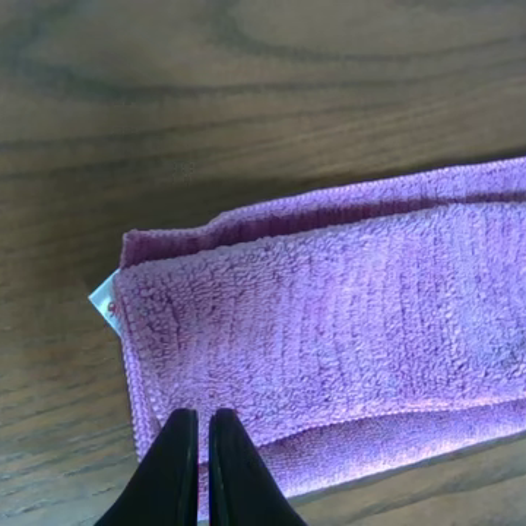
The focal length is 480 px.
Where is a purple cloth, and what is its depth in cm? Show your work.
Position in the image: (417, 313)
Endpoints: (379, 181), (430, 455)
Span in the image = sqrt((430 - 379)^2 + (455 - 181)^2) = 279 px
Physical span ≈ 11.2 cm
Distance = focal length * physical span / span in the image = 480 * 11.2 / 279 = 19.3 cm
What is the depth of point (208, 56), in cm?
20.4
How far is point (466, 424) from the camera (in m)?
0.19
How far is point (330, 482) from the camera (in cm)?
17.7
